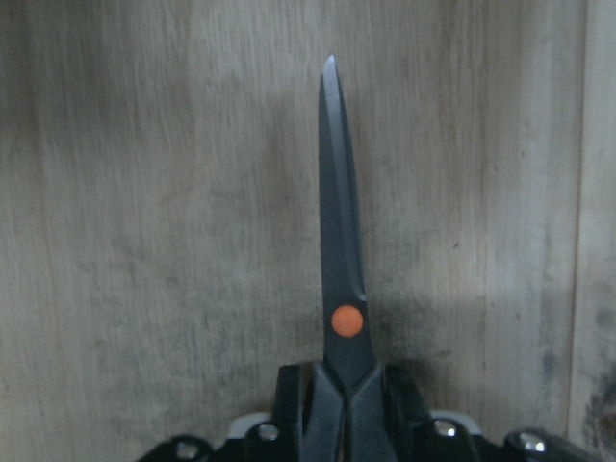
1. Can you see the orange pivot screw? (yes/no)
Yes
